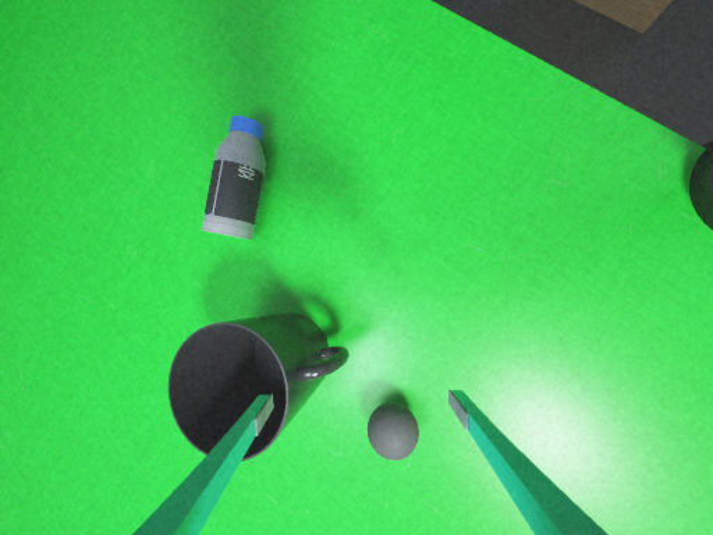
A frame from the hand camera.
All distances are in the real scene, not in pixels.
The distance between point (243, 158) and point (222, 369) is 18.7cm.
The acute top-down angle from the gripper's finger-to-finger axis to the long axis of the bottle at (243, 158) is 78°.
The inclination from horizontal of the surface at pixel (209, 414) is 88°.
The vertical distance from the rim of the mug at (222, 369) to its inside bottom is 9.8cm.
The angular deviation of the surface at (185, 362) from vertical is 2°.
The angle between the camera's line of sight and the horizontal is 77°.
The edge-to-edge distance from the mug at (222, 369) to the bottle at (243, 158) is 7.5cm.
